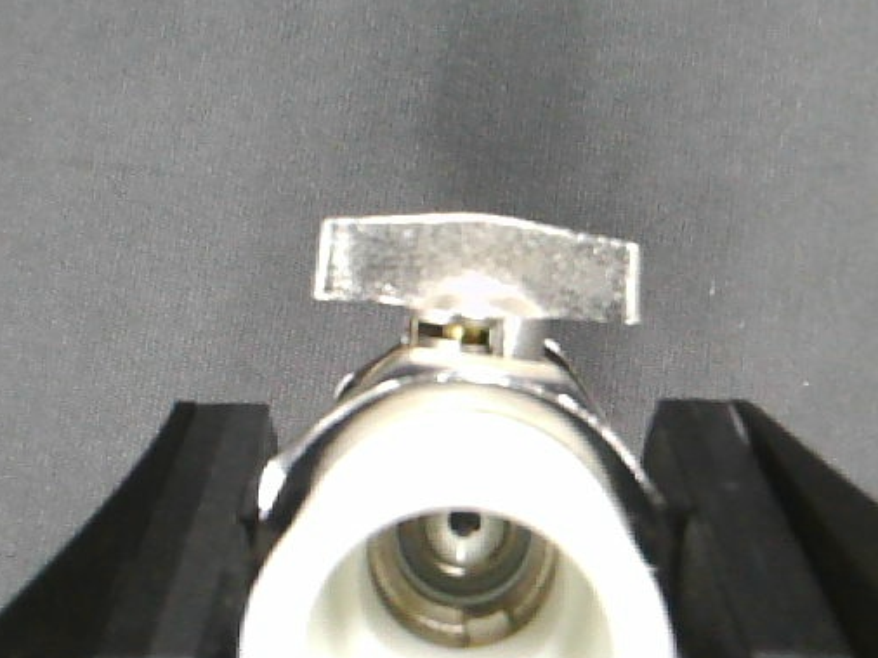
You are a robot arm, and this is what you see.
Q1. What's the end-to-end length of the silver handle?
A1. Approx. 4.5 cm.

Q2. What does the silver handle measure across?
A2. Approx. 1.4 cm.

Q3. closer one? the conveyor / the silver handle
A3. The silver handle.

